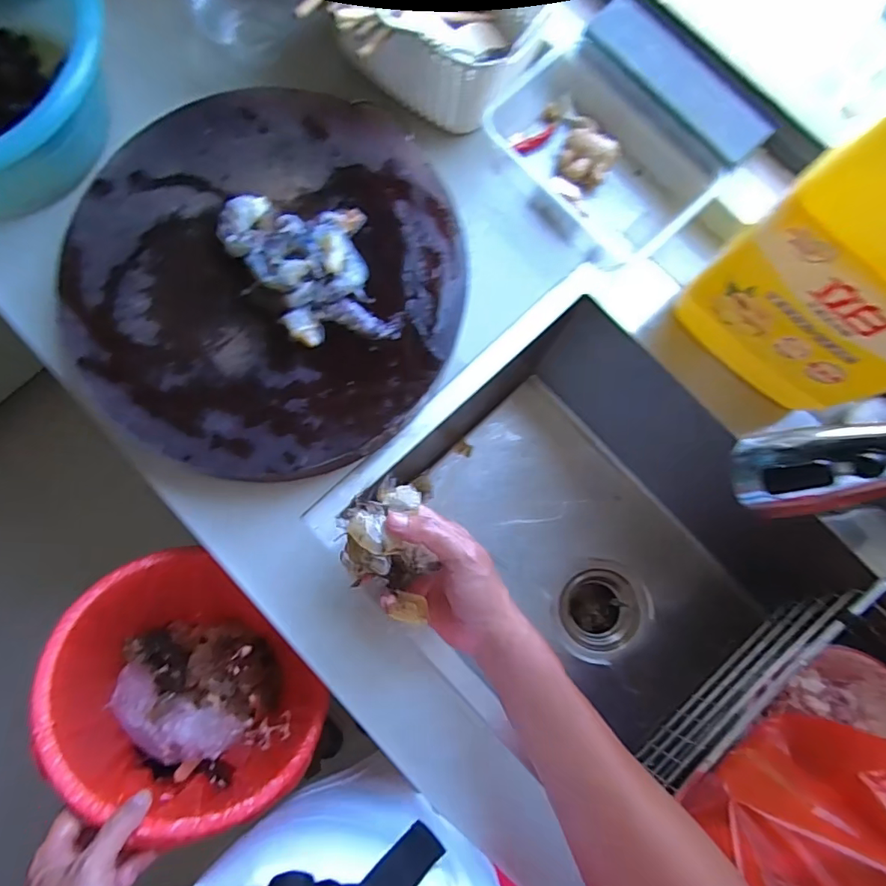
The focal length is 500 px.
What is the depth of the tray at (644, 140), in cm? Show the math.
Endpoints: (522, 79), (671, 225)
Physical size ≈ 21.3 cm
Size in pixels = sqrt((671 - 522)^2 + (225 - 79)^2) = 209 px
Depth = focal length * physical size / size in pixels = 500 * 21.3 / 209 = 51.0 cm
